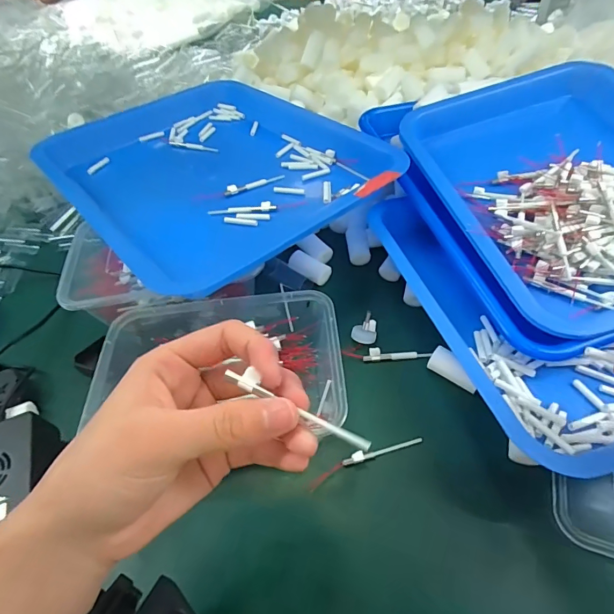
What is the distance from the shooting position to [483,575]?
26.6 centimetres

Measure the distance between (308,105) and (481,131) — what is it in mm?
218

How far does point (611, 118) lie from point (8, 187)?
637 mm

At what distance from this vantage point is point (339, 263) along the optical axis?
0.418 metres

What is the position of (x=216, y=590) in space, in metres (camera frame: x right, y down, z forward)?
(-0.057, 0.179, 0.262)

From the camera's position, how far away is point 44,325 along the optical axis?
391 mm

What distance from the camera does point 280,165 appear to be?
1.429 ft

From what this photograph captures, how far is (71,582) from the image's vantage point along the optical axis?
0.543 ft

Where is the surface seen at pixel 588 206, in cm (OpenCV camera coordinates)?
(21.7, -7.7, 32.0)

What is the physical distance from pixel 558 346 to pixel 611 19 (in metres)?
0.536

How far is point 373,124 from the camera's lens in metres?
0.451

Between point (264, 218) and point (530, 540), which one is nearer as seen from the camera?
point (530, 540)

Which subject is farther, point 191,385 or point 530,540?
point 530,540

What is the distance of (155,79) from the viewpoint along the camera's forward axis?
23.15 inches

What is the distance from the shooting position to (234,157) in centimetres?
46.1

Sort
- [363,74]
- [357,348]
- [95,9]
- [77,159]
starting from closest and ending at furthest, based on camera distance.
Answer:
1. [357,348]
2. [77,159]
3. [363,74]
4. [95,9]

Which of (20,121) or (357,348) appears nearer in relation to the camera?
(357,348)

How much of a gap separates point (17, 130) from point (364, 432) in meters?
0.561

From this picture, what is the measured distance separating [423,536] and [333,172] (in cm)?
32.8

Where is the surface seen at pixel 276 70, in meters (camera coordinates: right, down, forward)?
(-0.041, -0.317, 0.554)

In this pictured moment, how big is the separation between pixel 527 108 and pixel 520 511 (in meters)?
0.384

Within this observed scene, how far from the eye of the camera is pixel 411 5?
30.47 inches

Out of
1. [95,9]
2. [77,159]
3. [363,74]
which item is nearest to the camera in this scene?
[77,159]
